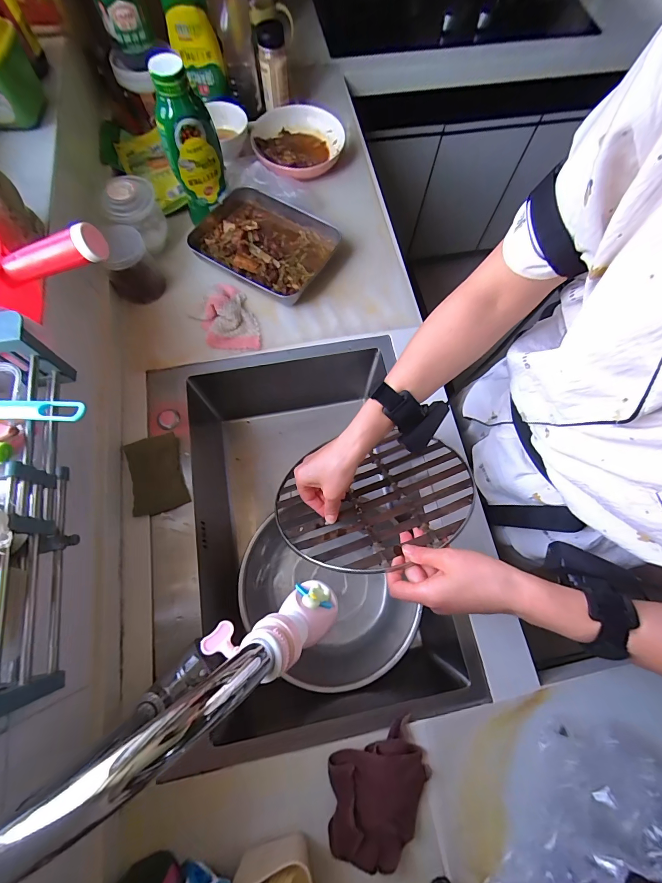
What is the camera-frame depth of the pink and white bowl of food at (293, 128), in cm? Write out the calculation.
Edges: (250, 142), (345, 142)
Real size across the line of sight ≈ 21.7 cm
Apparent size = 345 − 250 = 95 px
Focal length ≈ 350 px
Distance = focal length × real size ÷ apparent size = 350 × 21.7 ÷ 95 = 79.9 cm
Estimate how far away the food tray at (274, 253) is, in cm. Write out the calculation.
Edges: (209, 214), (321, 273)
Real size across the line of sight ≈ 25.3 cm
Apparent size = √((321 − 209)² + (273 − 214)²) = 127 px
Distance = focal length × real size ÷ apparent size = 350 × 25.3 ÷ 127 = 69.7 cm
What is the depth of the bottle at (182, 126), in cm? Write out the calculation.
Edges: (160, 52), (212, 210)
Real size across the line of sight ≈ 29.4 cm
Apparent size = √((212 − 160)² + (210 − 52)²) = 166 px
Distance = focal length × real size ÷ apparent size = 350 × 29.4 ÷ 166 = 62.0 cm
